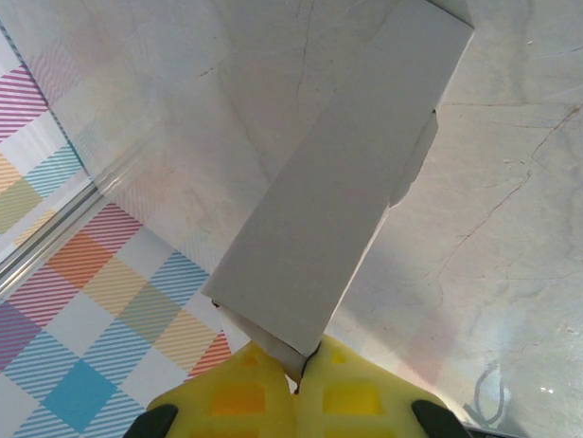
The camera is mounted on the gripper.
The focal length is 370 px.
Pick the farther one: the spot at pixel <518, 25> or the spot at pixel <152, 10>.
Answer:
The spot at pixel <152, 10>
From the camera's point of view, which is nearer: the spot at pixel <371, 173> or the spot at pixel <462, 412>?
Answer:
The spot at pixel <371, 173>
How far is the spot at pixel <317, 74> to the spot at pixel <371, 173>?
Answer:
4.3 inches
